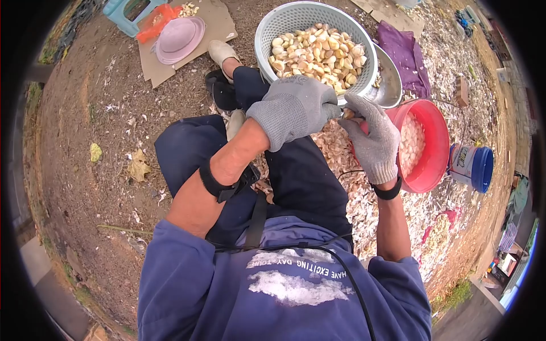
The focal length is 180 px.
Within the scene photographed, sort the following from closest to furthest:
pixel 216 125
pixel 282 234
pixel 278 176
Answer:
1. pixel 282 234
2. pixel 278 176
3. pixel 216 125

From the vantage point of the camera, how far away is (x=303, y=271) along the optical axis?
237 millimetres

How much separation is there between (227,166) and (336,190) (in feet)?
0.987

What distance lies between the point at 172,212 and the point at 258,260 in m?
0.156

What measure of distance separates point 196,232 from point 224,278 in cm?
8.7

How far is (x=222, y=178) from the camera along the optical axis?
0.738 ft

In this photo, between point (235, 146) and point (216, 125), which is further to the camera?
point (216, 125)

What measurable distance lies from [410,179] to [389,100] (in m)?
0.393

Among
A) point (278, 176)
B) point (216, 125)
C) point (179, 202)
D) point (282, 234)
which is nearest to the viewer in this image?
point (179, 202)

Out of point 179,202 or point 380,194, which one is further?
point 380,194

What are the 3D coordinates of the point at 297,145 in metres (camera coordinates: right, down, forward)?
(0.047, -0.064, 0.387)

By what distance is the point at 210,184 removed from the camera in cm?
22.7

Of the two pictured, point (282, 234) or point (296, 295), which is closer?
point (296, 295)

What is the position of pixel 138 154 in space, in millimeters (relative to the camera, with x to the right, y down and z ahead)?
(-748, -106, 729)

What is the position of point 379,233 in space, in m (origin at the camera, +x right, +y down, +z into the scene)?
(0.226, 0.129, 0.320)

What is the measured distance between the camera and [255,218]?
1.269ft

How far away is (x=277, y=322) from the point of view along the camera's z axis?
5.56 inches

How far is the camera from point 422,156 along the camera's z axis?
535mm

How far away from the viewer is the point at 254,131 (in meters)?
0.207

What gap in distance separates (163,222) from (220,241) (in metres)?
0.149

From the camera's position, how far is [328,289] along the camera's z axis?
0.672 ft

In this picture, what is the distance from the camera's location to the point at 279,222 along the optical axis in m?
0.389

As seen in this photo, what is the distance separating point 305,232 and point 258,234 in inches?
4.08
